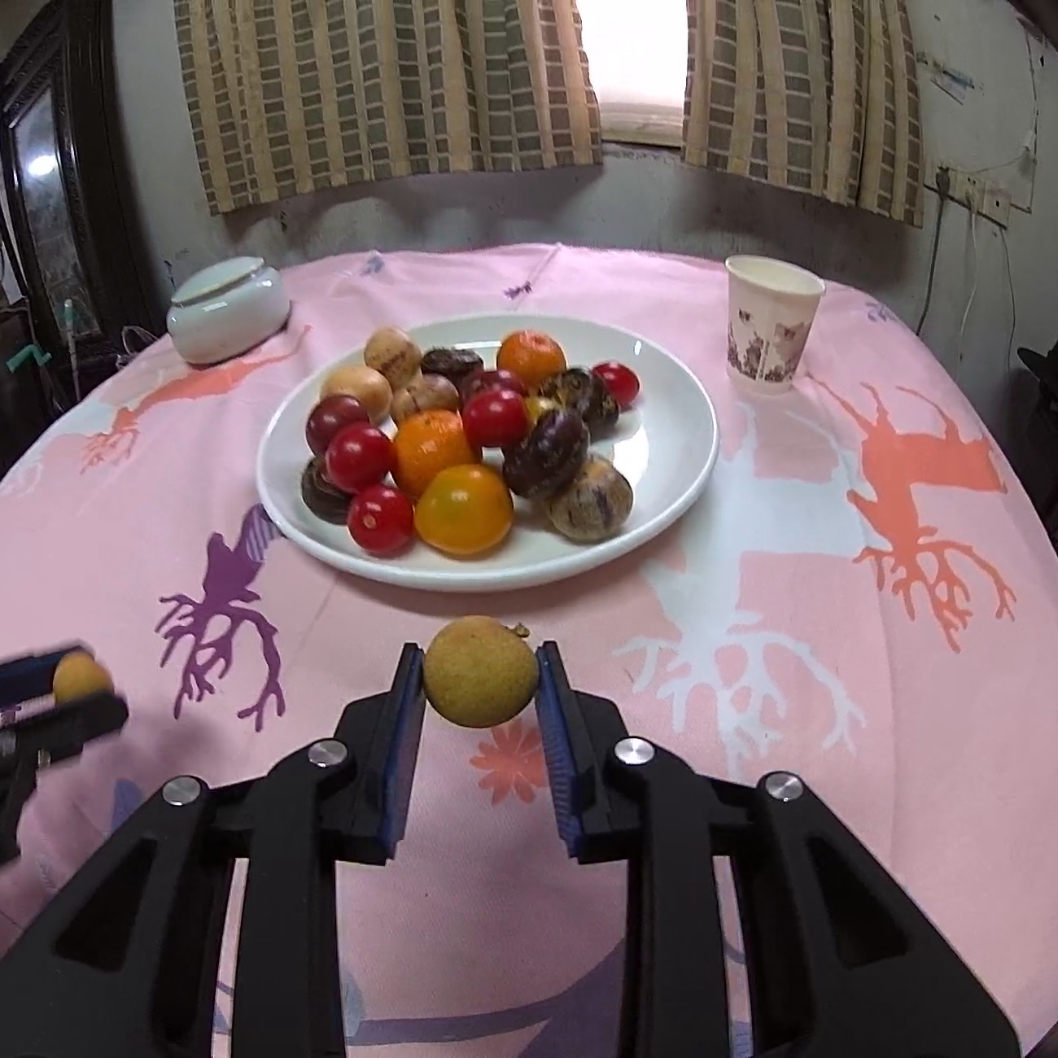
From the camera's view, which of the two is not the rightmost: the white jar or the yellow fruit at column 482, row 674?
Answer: the white jar
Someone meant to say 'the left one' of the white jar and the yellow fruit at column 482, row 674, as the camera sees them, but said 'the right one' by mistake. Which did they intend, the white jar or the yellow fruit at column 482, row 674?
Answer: the white jar
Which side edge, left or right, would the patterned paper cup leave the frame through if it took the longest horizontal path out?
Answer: left
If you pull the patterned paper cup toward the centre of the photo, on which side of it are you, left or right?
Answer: left
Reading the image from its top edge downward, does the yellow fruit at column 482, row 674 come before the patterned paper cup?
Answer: no
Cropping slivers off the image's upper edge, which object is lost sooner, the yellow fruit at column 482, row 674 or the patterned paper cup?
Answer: the patterned paper cup
